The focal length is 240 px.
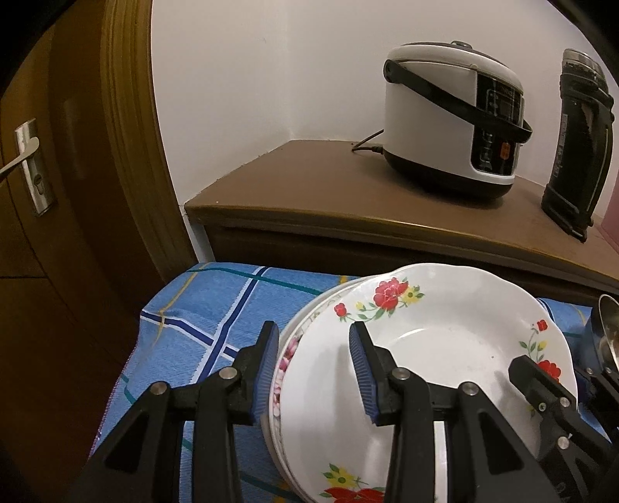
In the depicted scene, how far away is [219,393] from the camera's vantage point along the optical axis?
0.065 m

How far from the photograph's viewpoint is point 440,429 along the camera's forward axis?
0.318 ft

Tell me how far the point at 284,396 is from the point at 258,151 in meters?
0.432

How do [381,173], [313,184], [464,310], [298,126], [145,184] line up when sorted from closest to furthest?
[464,310] < [145,184] < [313,184] < [381,173] < [298,126]

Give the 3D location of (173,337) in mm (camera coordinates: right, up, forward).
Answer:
(-112, -57, 162)

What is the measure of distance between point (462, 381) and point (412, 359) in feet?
0.130

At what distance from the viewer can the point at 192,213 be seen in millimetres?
265

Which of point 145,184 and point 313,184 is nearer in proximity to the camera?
point 145,184

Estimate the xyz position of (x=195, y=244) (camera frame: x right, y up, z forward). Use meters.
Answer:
(-0.155, 0.029, 0.291)

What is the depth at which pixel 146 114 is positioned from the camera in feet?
0.513

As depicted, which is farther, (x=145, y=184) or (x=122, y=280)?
(x=122, y=280)

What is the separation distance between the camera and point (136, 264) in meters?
0.237

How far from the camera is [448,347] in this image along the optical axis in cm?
13.1

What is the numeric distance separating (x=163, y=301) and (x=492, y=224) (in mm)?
363

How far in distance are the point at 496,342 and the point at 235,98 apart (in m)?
0.440

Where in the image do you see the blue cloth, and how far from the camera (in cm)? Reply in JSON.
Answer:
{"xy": [201, 321], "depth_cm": 17.4}

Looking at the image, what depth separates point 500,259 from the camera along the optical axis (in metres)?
0.189

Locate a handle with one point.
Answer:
[27,166]

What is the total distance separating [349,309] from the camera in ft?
0.422
